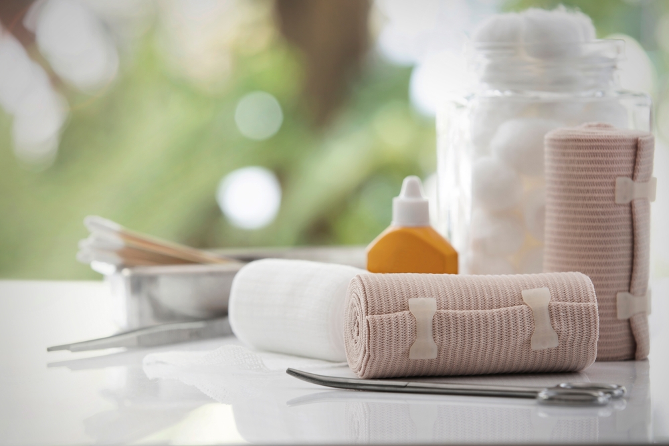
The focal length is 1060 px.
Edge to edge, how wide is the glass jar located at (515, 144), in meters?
0.093
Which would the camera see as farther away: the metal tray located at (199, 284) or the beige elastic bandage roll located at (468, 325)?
metal tray
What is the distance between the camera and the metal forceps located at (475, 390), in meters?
0.409
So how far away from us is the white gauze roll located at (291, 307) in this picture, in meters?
0.465
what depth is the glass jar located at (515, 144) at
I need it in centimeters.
48.1
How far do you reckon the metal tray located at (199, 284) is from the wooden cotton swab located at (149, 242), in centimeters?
4.2
